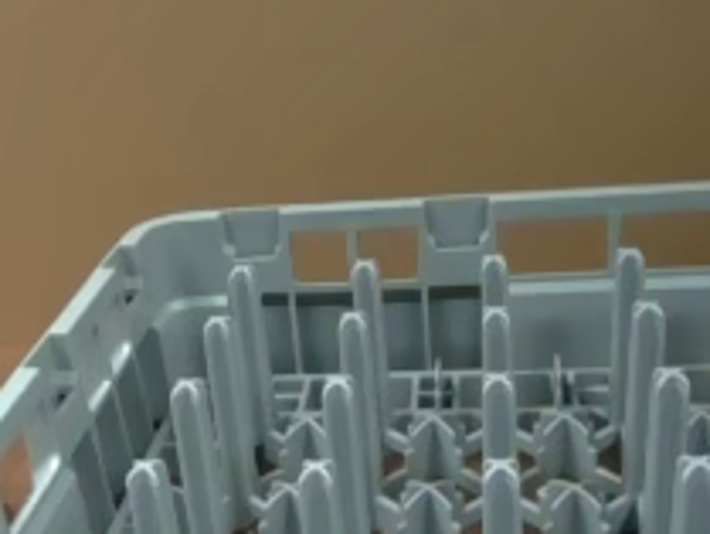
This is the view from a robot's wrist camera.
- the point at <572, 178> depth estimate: 60.6 centimetres
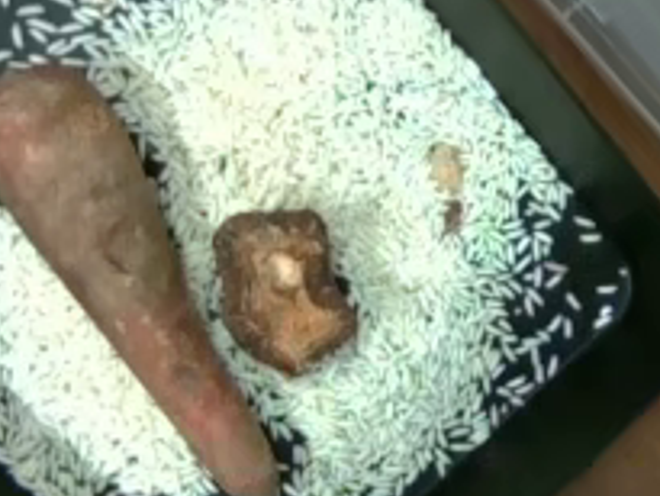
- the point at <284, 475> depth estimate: 30.9 centimetres
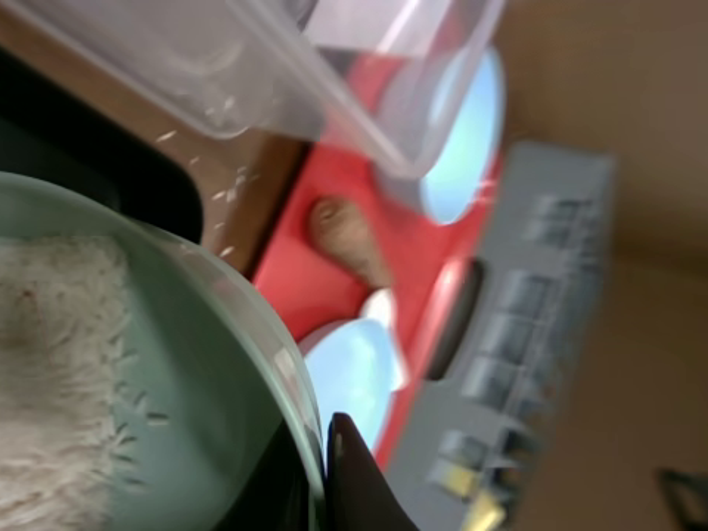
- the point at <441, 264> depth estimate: 49.3 centimetres
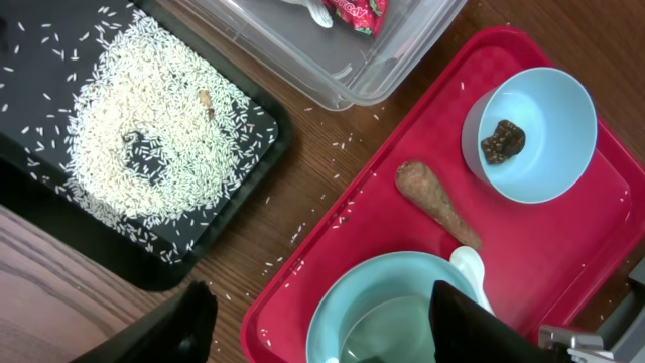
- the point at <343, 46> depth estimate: 29.2 centimetres
